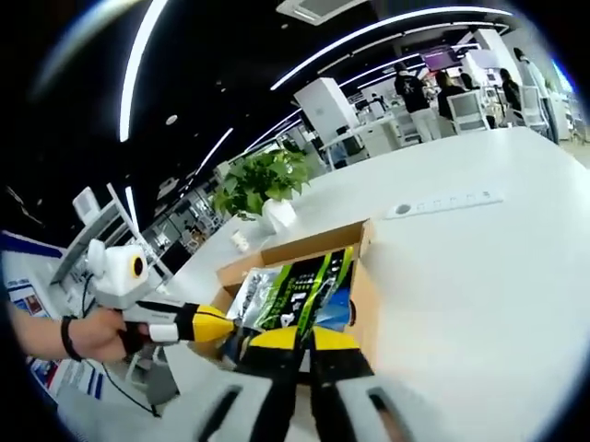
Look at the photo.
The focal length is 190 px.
Question: how far away is the power strip near [442, 201] from the camera in this shot
Reply in plain English.
Answer: The camera is separated from the power strip near [442, 201] by 345 mm.

Question: Compare the depth of the spot at pixel [332, 266] and the box near [313, 248]; which is closer to the camera? Reply in plain English.
Answer: Comparing the spot at pixel [332, 266] with the box near [313, 248], the nearer to the camera is the spot at pixel [332, 266].

Question: How far into the scene is the spot at pixel [410, 259], counting from the camera? Reply in plain English.
Answer: Looking through the camera, the spot at pixel [410, 259] is about 287 mm away.

Question: What's the 3D distance the spot at pixel [336, 96] to the box near [313, 248]? Reply in plain English.
Answer: The segment joining the spot at pixel [336, 96] and the box near [313, 248] has a length of 5790 mm.

